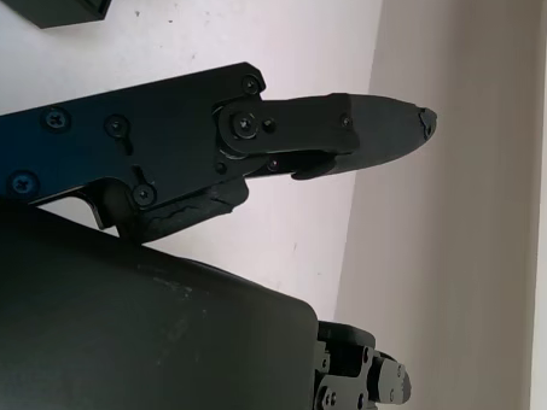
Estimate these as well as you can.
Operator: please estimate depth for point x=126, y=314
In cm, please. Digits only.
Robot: 6.4
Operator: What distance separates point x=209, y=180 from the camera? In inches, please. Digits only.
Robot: 3.4
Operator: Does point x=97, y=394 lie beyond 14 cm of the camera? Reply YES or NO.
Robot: NO.
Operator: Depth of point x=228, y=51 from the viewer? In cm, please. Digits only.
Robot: 32.4
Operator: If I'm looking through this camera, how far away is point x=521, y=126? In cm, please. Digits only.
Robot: 47.7
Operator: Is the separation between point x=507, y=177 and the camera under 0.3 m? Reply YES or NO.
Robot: NO.
